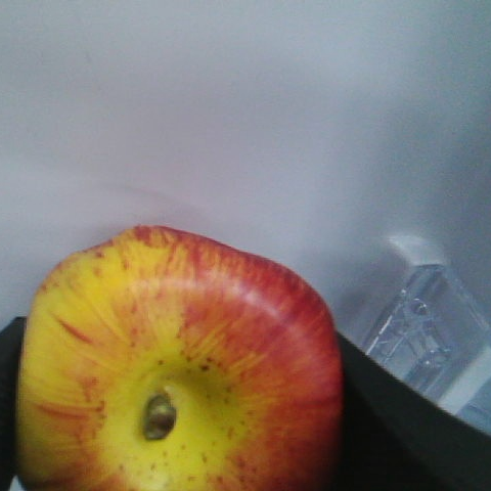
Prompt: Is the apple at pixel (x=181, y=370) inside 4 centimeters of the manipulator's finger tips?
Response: Yes

